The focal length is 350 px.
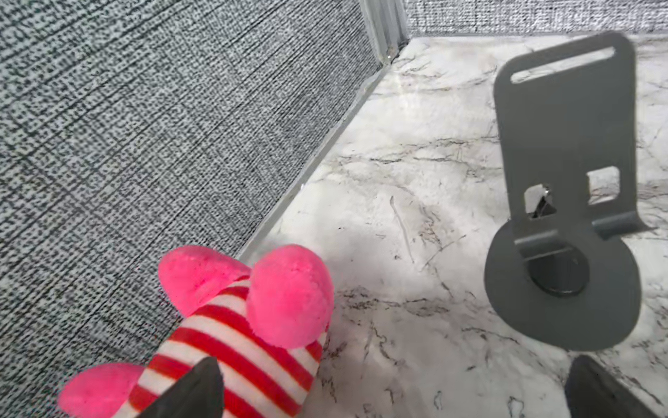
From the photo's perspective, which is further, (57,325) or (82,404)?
(57,325)

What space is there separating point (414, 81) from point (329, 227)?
18.8 cm

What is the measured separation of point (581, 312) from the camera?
17.7cm

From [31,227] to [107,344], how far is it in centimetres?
9.9

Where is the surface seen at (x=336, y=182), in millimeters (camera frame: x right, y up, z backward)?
(5, 23, -314)

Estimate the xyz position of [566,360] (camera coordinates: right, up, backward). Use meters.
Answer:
(0.118, -0.072, -0.169)

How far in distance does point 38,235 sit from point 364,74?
378 mm

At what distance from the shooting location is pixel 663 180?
198mm

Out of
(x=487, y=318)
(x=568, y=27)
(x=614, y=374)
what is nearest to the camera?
(x=614, y=374)

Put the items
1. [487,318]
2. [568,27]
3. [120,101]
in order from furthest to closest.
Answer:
[568,27] → [120,101] → [487,318]

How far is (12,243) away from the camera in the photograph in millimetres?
253

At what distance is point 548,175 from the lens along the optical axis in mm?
140

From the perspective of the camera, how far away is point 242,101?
351mm

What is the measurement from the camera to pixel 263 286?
165 mm

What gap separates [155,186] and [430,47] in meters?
0.316

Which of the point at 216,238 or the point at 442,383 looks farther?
the point at 216,238

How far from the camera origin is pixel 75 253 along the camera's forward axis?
27.9 cm

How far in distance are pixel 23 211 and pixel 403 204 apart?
0.243 meters

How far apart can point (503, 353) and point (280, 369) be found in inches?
4.49

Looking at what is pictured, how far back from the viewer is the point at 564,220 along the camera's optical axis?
14.6 centimetres

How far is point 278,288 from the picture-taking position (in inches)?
6.38

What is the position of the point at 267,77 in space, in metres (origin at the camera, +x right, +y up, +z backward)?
(-0.064, 0.127, -0.367)

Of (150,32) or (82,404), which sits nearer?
(82,404)
